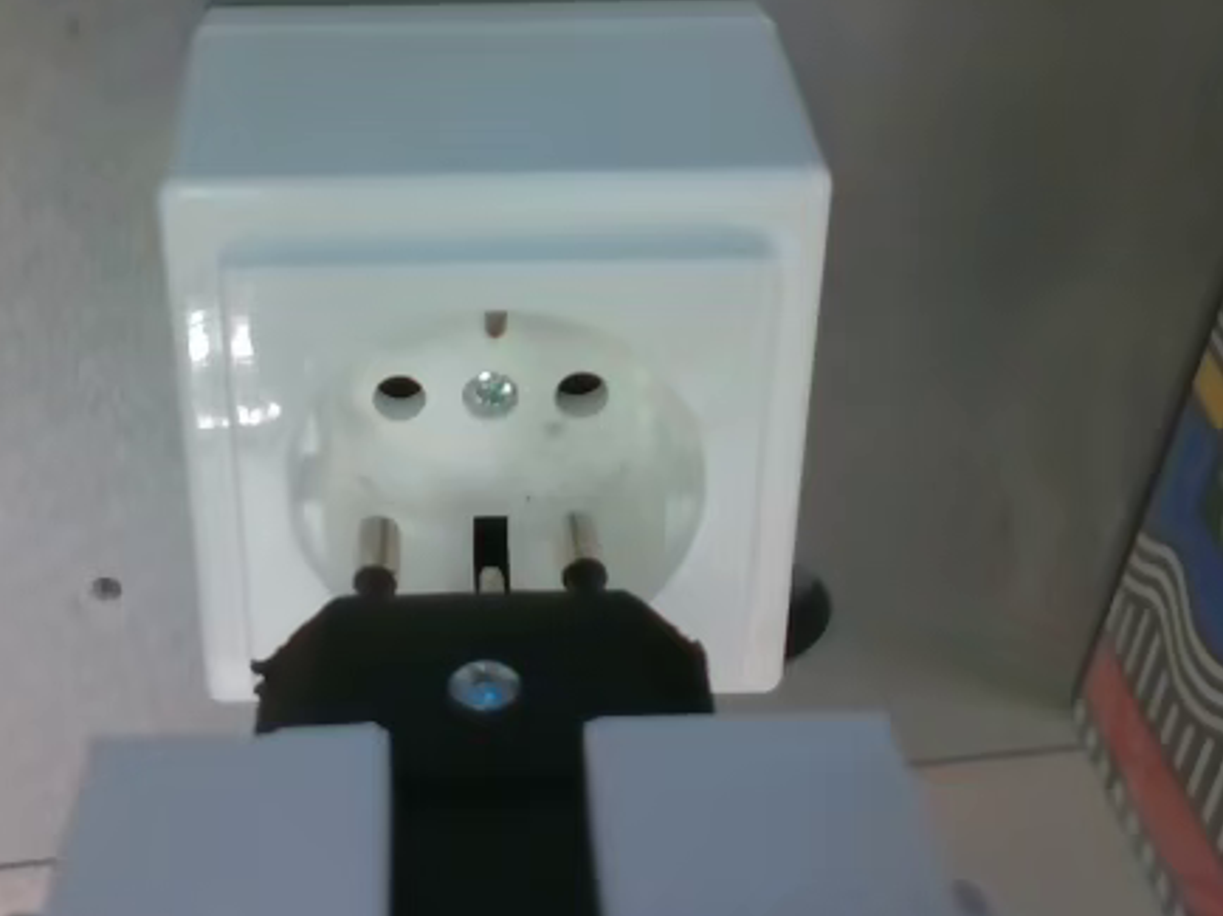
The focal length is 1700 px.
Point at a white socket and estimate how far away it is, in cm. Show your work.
Pixel: (491, 252)
Endpoints: (181, 355), (812, 345)
Span in pixels = sqrt((812 - 181)^2 + (355 - 345)^2) = 631 px
Real span: about 5.8 cm
Distance = focal length * real span / span in pixels = 1700 * 5.8 / 631 = 15.6 cm
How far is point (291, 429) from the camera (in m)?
0.161
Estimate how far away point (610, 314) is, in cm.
15.4
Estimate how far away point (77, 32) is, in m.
0.193
